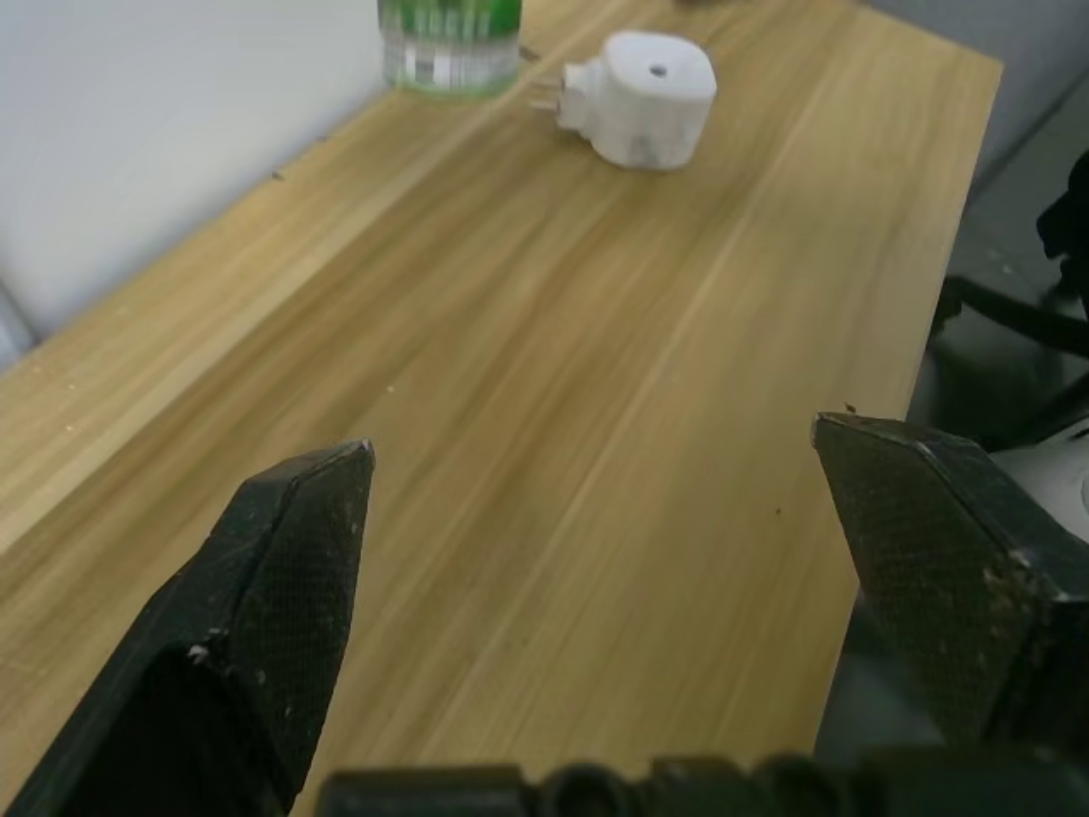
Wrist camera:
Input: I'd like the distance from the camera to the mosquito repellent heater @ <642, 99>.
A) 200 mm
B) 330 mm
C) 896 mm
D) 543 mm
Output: B
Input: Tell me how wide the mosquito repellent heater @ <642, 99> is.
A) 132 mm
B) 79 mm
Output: B
